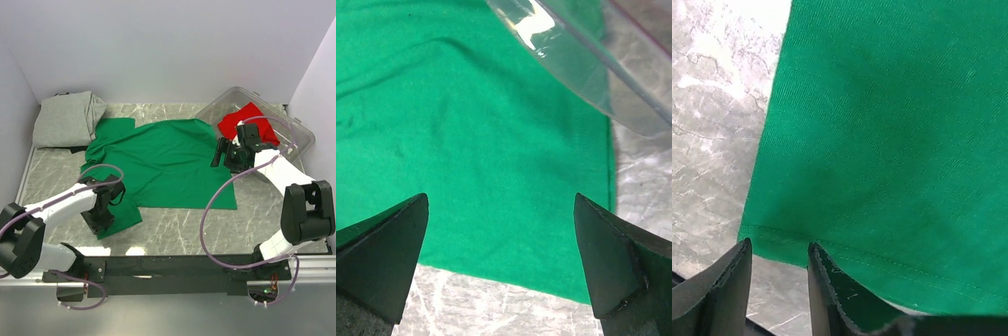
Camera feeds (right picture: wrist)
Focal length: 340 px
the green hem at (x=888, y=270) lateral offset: 5.1 cm right
